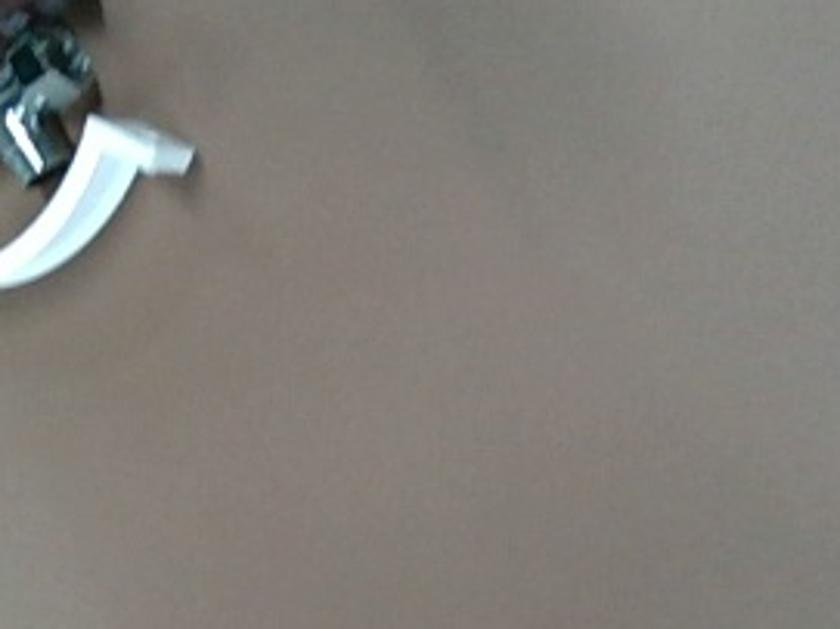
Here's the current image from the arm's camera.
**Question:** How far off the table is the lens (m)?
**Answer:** 0.348 meters.

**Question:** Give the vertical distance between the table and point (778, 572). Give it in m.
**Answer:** 0.000 meters.

